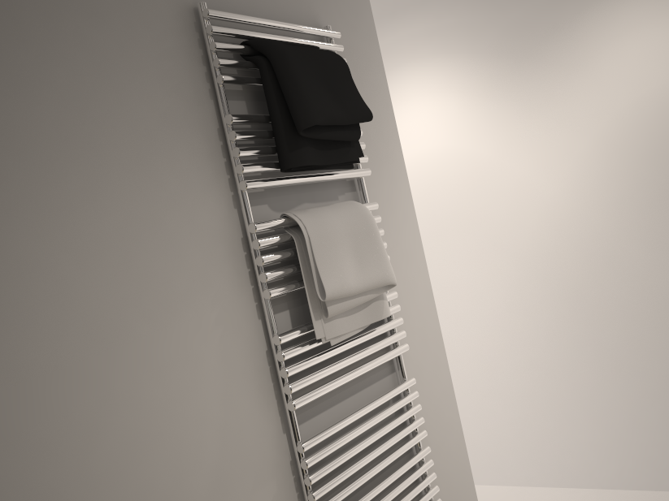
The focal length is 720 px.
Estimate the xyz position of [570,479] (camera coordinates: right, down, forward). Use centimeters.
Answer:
(108, 105, 331)

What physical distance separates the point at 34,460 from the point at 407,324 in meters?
1.09

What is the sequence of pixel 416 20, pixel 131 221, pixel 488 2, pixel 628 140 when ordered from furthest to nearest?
pixel 416 20 > pixel 488 2 > pixel 628 140 > pixel 131 221

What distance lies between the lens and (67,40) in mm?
1239

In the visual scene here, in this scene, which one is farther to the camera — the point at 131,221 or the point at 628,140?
the point at 628,140

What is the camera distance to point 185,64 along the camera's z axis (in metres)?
1.45

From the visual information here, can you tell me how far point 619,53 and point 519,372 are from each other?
4.89 ft

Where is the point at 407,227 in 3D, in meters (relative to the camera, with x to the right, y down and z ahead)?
(0.21, -0.06, 2.04)

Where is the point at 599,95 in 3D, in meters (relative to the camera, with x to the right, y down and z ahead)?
(1.11, -0.65, 2.97)

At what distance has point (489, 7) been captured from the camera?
3.19 metres

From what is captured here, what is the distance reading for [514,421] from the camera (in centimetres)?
343

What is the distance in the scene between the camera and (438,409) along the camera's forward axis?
79.3 inches

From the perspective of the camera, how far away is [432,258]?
355 cm

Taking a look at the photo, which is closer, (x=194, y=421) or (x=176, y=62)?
(x=194, y=421)

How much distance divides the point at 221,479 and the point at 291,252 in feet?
1.56

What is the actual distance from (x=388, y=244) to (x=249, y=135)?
591 mm

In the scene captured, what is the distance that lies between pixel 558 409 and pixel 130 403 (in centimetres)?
252

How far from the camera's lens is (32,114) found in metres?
1.17

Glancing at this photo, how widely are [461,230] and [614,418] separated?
1.08m

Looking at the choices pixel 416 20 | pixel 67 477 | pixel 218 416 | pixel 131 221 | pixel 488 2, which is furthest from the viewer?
pixel 416 20

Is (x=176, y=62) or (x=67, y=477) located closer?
(x=67, y=477)

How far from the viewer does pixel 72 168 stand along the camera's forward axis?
3.97ft

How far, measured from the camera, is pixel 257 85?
156cm
